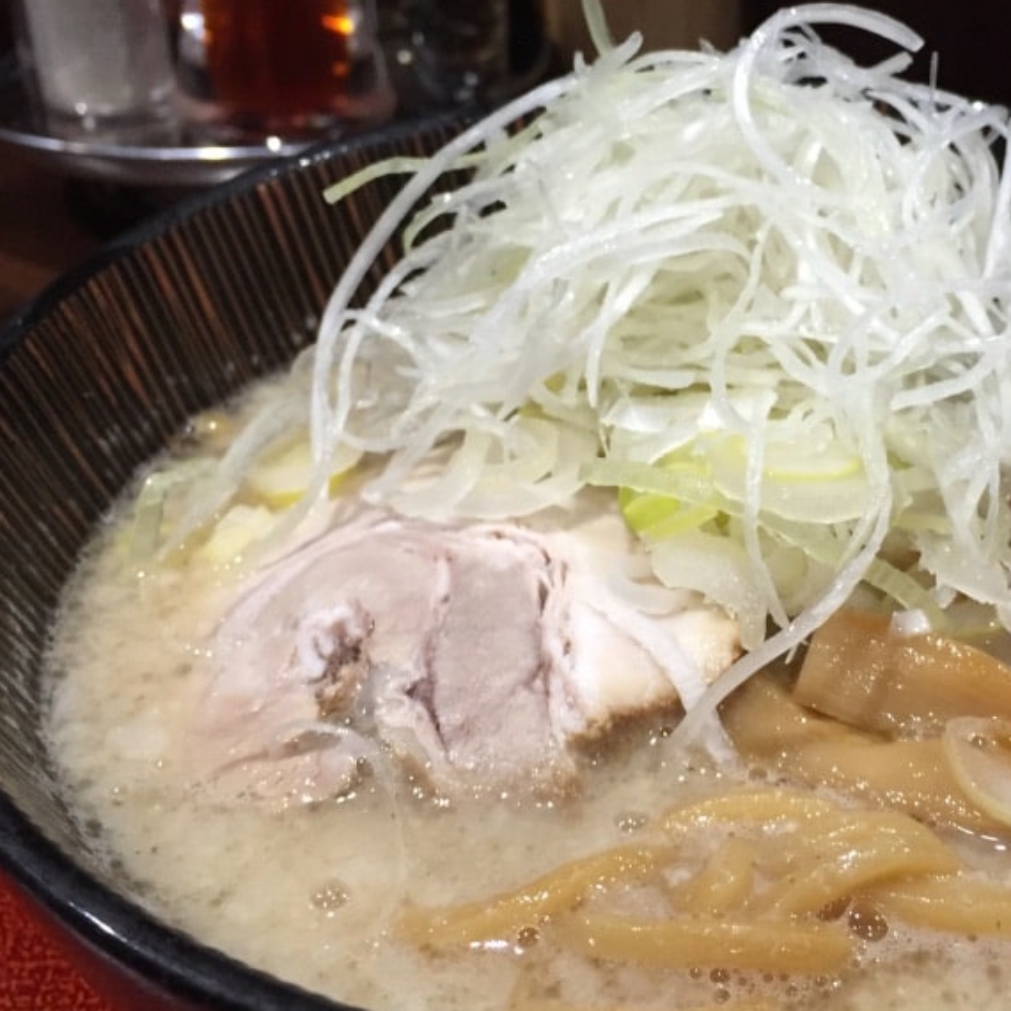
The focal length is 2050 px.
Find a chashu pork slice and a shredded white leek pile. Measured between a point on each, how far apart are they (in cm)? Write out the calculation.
Chashu pork slice: pixel (446, 658), depth ≈ 23.5 cm
Shredded white leek pile: pixel (747, 341), depth ≈ 25.3 cm
Difference across the image ≈ 5.1 cm
Depth difference = 25.3 − 23.5 = 1.8 cm
Straight-line distance = √(difference across the image² + depth difference²) = √(5.1² + 1.8²) = 5.4 cm
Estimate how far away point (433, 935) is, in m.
0.21
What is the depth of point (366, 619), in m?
0.24
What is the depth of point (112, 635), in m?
0.25
